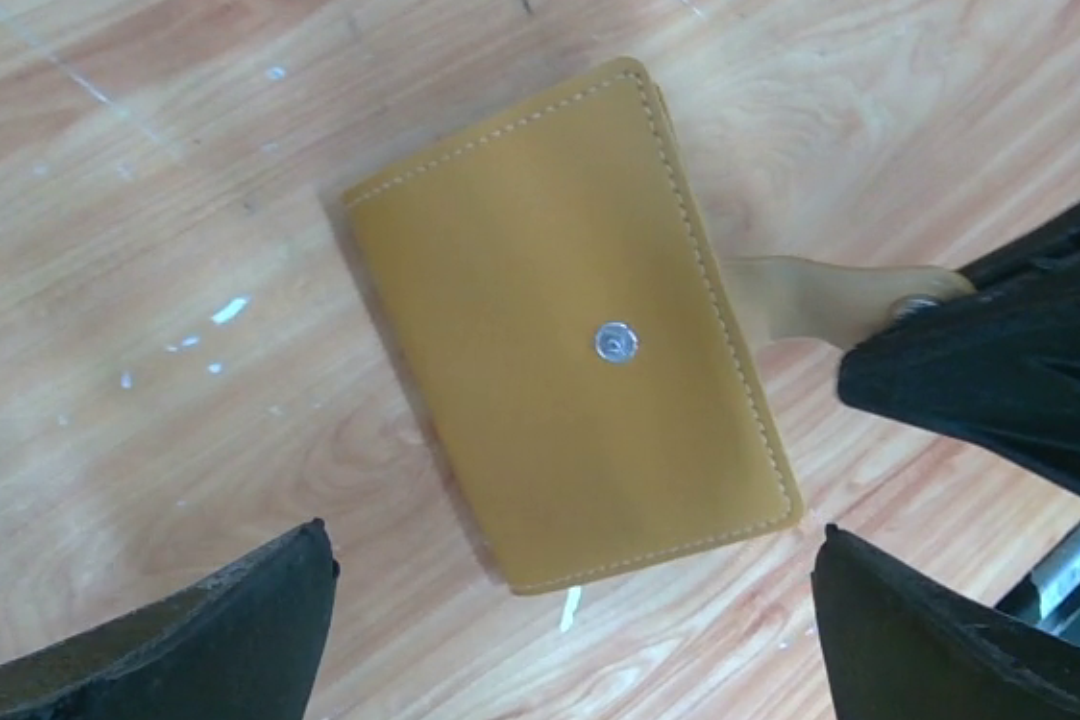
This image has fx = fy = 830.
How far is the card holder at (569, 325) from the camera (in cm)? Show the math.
Physical size: about 10.5 cm
Edges: (569, 83), (776, 529)
Size in the image = sqrt((776 - 569)^2 + (529 - 83)^2) = 492 px
Distance from the camera = focal length * physical size / size in the image = 830 * 10.5 / 492 = 17.7 cm
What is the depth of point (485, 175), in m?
0.172
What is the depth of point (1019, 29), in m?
0.274
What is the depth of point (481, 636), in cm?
21.6
